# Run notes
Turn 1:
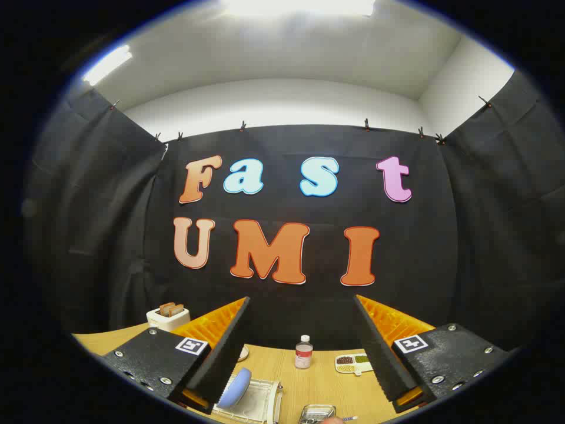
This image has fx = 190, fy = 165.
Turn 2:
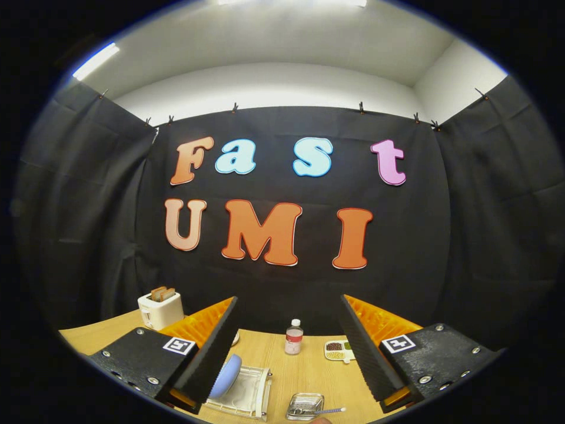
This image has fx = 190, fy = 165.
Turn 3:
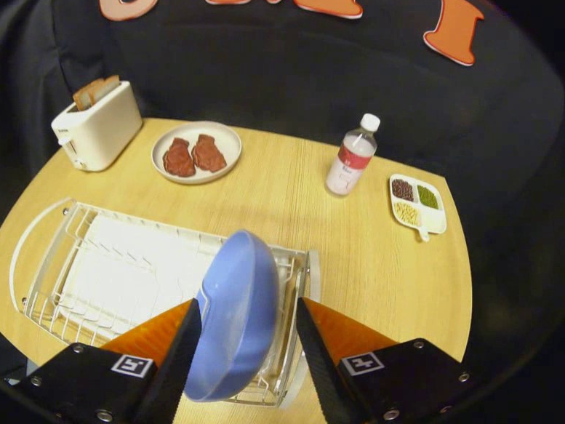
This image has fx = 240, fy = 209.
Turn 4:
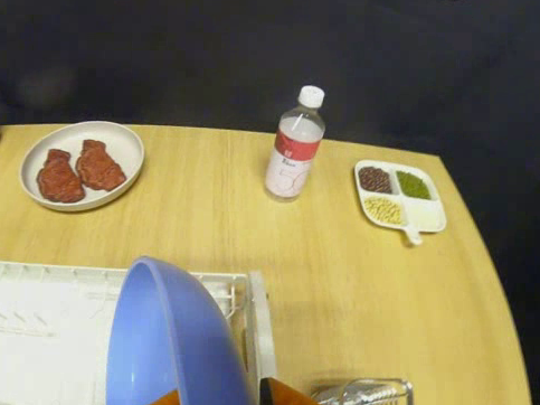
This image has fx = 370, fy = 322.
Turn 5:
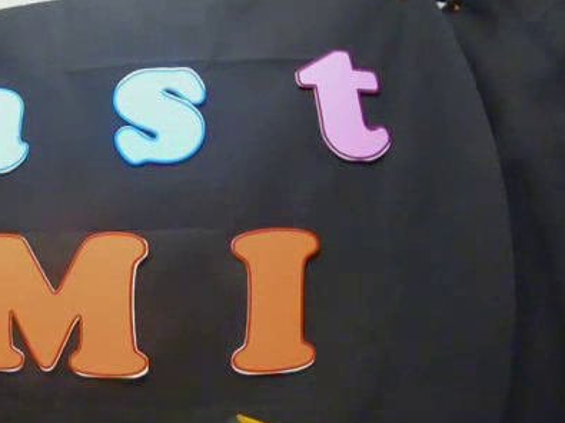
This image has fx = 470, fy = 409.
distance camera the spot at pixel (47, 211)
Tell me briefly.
Maybe 0.777 m.

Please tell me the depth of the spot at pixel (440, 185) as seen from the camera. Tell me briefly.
0.917 m.

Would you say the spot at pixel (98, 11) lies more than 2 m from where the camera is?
Nope

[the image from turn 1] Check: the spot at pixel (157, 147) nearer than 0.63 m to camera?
Nope

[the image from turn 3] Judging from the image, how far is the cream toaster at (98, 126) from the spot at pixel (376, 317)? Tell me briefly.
Estimated: 0.645 m.

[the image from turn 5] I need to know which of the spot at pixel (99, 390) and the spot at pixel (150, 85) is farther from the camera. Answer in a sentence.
That's the spot at pixel (150, 85).

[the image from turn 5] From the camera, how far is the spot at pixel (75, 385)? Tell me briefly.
0.690 m.

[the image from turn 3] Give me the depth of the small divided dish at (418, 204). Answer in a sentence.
The small divided dish at (418, 204) sits about 0.438 m away.

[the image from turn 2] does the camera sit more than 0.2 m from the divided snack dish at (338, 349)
Yep

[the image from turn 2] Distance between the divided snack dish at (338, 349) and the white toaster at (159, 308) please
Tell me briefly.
Looks like 0.667 m.

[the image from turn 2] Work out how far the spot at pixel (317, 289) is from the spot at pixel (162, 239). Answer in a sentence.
I get 0.834 m.

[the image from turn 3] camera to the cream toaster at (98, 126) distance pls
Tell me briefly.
Roughly 0.339 m from the viewpoint.

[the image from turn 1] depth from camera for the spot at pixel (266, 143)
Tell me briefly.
Somewhere near 1.027 m.

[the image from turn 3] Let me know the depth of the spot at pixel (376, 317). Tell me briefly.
Depth: 0.324 m.

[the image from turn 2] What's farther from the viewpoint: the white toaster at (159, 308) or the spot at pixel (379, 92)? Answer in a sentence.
The spot at pixel (379, 92) is further.

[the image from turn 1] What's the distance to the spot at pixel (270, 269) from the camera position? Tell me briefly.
Around 0.769 m.

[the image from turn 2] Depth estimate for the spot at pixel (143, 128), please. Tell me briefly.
Somewhere near 1.013 m.

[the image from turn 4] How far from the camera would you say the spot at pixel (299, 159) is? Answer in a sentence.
That's 0.448 m.

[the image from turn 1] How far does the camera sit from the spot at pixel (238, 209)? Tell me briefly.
Depth: 0.905 m.

